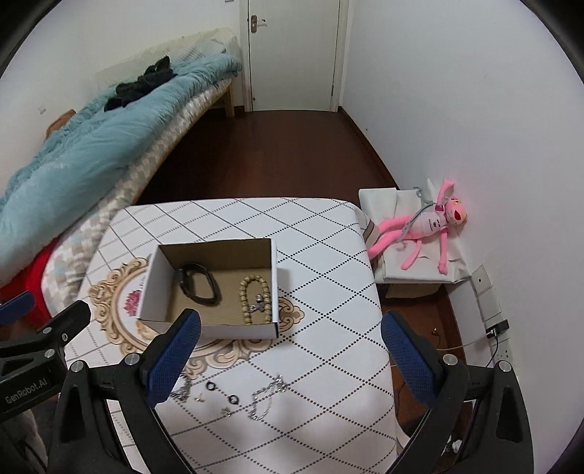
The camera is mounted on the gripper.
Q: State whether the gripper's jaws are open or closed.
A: The gripper's jaws are open.
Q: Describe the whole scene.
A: A bedroom with a dark wooden floor and pale walls is seen from above, with a bed on the left and a closed door at the back. In front is a table with a white cover marked with dark grid lines and brown decorative patterns, holding an open box with bracelet-like items and several small trinkets. A pink plush toy lies on a light surface to the right, and black gripper parts show at the lower edges.
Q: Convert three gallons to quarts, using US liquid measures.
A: Three US gallons equal 12 quarts.
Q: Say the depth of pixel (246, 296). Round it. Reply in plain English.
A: The distance from the camera to pixel (246, 296) is 13 inches.
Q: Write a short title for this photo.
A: Sorting jewelry in a bedroom
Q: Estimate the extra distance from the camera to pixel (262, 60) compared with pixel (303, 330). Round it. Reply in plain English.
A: Relative to the camera, pixel (262, 60) is deeper than pixel (303, 330) by 47 inches.
